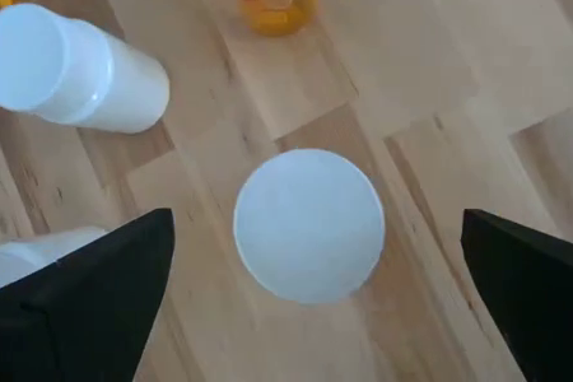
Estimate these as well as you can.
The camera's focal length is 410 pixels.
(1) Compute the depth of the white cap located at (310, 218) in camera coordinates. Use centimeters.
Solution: 11.9 cm, roughly.
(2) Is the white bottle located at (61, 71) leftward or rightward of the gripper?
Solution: That's left.
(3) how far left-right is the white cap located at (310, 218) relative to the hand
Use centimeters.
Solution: Probably 0.3 cm to the left.
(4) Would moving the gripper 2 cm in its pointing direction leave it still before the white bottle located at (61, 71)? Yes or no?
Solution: Yes.
